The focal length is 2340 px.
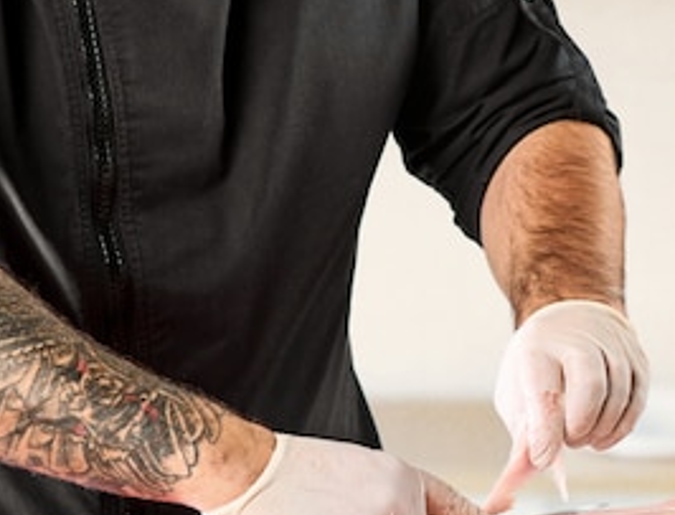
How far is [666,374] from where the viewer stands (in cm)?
467

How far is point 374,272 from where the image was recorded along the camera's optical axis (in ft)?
15.4

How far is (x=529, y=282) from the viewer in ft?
8.34

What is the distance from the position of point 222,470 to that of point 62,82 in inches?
20.8

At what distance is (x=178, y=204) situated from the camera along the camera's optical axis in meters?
2.46

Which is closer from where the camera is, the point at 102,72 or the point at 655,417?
the point at 102,72

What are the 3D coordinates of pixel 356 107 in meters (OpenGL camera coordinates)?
(0.02, 0.16, -2.57)

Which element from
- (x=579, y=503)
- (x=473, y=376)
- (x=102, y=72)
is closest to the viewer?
(x=102, y=72)

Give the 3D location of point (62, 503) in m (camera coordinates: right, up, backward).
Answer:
(-0.29, -0.26, -2.48)

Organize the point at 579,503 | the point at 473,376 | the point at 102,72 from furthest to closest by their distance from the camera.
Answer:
the point at 473,376
the point at 579,503
the point at 102,72

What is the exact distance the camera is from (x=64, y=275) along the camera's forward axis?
245cm

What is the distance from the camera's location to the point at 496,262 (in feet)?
8.68

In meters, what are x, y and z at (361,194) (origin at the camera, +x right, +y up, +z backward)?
(0.03, 0.07, -2.63)

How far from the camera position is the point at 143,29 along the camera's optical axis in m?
2.41

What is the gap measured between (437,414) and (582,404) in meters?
2.23

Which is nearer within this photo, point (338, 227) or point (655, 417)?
point (338, 227)

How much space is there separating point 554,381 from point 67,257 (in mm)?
530

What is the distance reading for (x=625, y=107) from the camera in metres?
4.60

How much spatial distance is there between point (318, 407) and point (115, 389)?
0.57 meters

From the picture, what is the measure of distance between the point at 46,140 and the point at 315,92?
302mm

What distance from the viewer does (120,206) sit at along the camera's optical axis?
243 centimetres

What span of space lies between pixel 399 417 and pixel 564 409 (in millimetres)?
2198
